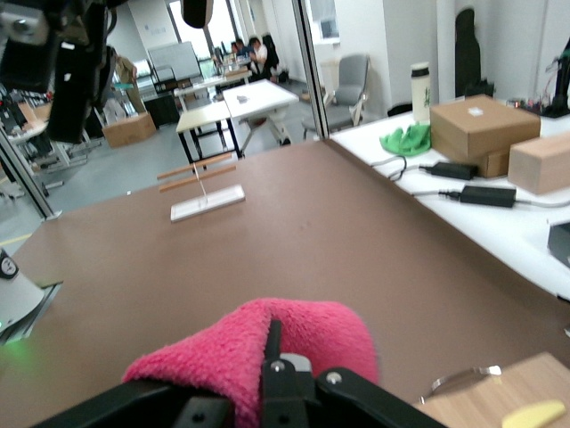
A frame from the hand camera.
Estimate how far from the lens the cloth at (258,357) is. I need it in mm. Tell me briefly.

The cloth at (258,357) sits about 120 mm away.

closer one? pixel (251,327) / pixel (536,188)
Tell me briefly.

Pixel (251,327) is closer to the camera.

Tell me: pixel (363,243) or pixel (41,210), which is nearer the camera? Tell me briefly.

That's pixel (363,243).

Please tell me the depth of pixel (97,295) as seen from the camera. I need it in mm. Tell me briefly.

It's roughly 779 mm from the lens.

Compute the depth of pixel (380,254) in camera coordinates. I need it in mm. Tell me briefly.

Pixel (380,254) sits about 691 mm away.

